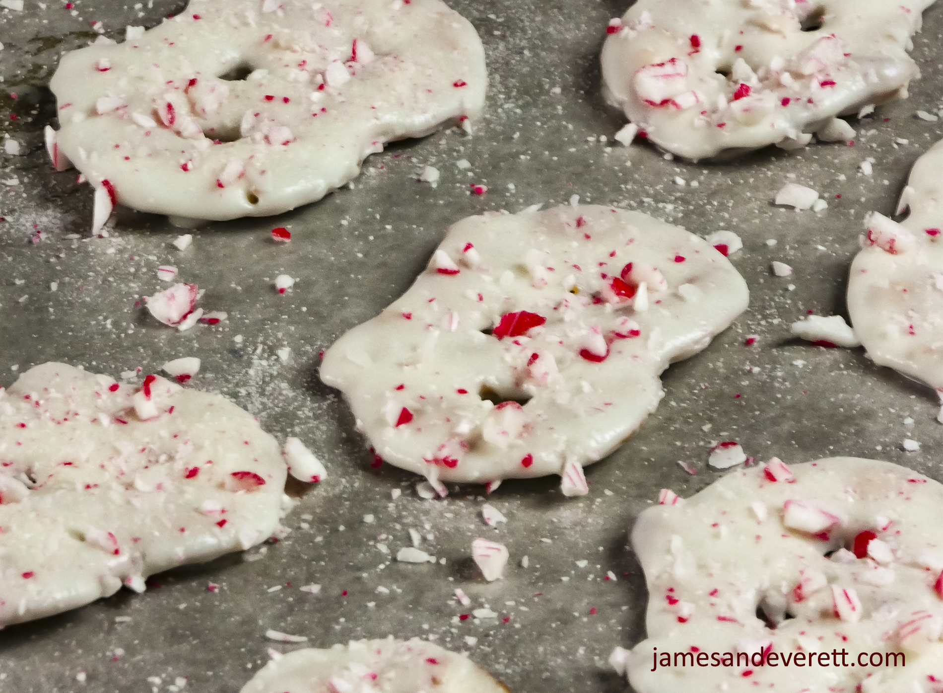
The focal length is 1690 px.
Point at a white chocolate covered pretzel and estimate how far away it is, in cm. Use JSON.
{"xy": [532, 342], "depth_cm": 26.3}
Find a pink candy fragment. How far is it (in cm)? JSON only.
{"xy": [808, 517], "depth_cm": 24.1}
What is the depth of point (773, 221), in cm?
28.8
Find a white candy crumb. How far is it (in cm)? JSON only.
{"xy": [826, 331], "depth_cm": 26.9}
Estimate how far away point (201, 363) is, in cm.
26.6
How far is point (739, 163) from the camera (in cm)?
29.7
